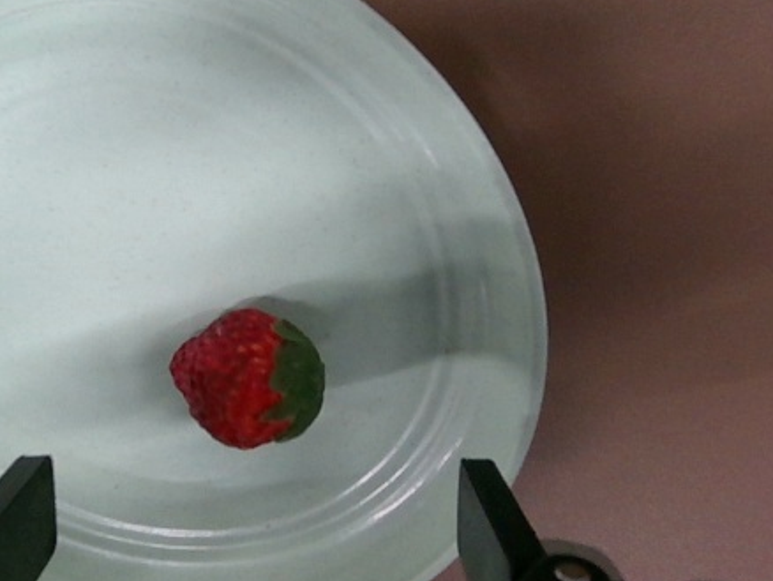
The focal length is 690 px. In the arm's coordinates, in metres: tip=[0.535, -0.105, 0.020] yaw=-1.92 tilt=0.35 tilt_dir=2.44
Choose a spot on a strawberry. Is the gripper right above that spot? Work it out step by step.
Strawberry: pixel (247, 375)
Going straight down, the gripper lands at: (274, 406)
Offset right in the image ≈ -0.001 m
Offset up in the image ≈ 0.028 m
Image right, in the arm's axes = (cos(yaw), sin(yaw)) = (cos(-1.92), sin(-1.92)) = (-0.342, -0.940)
Image up, in the arm's axes = (-sin(yaw), cos(yaw)) = (0.940, -0.342)
Move = offset right × image right + offset up × image up = -0.001 × (-0.342, -0.940) + 0.028 × (0.940, -0.342) = (0.027, -0.009) m
Target = tip + move = (0.535, -0.105) + (0.027, -0.009) = (0.562, -0.114) m
Length of the move = √(0.027² + (-0.009)²) = 0.028 m
Lined up (within 0.02 m)? 0.028 ≥ 0.02, so no
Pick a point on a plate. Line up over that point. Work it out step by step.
Plate: pixel (46, 131)
Going straight down, the gripper lands at: (274, 406)
Offset right in the image ≈ -0.052 m
Offset up in the image ≈ 0.077 m
Image right, in the arm's axes = (cos(yaw), sin(yaw)) = (cos(-1.92), sin(-1.92)) = (-0.342, -0.940)
Image up, in the arm's axes = (-sin(yaw), cos(yaw)) = (0.940, -0.342)
Move = offset right × image right + offset up × image up = -0.052 × (-0.342, -0.940) + 0.077 × (0.940, -0.342) = (0.090, 0.023) m
Target = tip + move = (0.535, -0.105) + (0.090, 0.023) = (0.625, -0.082) m
Length of the move = √(0.090² + 0.023²) = 0.093 m
Lined up already (within 0.02 m)? 0.093 ≥ 0.02, so no
